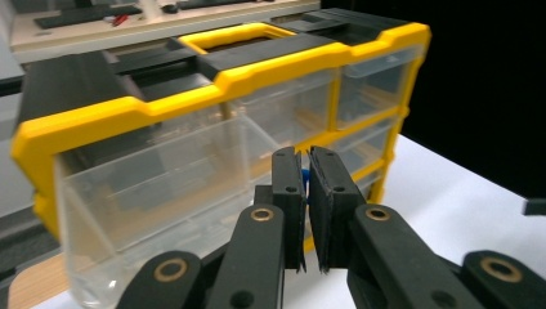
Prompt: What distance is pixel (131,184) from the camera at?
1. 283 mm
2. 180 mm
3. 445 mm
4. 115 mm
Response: 2

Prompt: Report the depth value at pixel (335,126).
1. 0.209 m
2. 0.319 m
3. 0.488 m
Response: 2

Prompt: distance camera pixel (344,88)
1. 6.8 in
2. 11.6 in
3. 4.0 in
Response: 2

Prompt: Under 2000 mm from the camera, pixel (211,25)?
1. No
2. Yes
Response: 2

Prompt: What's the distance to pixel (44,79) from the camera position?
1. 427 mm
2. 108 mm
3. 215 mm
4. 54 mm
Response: 3

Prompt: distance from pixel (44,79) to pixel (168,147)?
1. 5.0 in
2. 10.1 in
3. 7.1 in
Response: 1

